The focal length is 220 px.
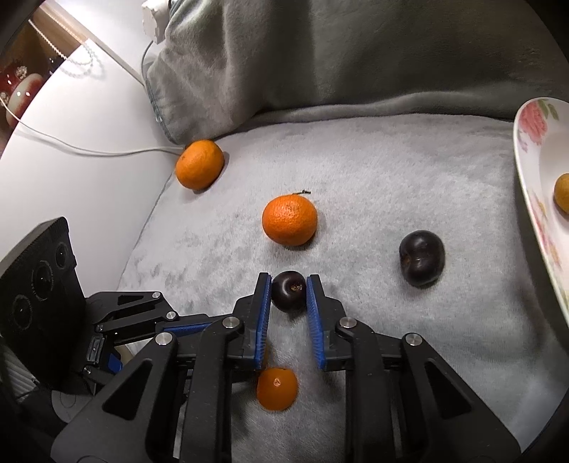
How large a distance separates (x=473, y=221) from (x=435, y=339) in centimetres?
6.9

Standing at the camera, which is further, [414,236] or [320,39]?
[320,39]

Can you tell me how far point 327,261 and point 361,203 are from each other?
45mm

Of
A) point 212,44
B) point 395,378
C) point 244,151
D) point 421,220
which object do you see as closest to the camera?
point 395,378

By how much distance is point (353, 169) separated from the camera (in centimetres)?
15.8

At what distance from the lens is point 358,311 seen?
109 millimetres

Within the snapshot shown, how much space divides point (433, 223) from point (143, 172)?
0.458m

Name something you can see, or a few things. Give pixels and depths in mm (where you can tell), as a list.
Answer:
- white cable (89, 151)
- larger dark plum (422, 256): 87 mm
- small orange (276, 388): 95 mm
- small dark plum (289, 296): 117 mm

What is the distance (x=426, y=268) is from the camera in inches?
3.37

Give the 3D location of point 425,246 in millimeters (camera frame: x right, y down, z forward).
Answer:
(65, 10, 88)

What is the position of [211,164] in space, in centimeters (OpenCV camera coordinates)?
(-9.5, -7.7, 25.9)

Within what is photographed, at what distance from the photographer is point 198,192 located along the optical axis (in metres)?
0.288

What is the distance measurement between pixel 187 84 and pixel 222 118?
0.260ft

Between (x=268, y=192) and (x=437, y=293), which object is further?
(x=268, y=192)

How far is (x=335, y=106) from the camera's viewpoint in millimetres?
203

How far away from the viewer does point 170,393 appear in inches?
1.88

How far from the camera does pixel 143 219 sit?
372 mm

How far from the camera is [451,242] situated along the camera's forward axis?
0.096 metres
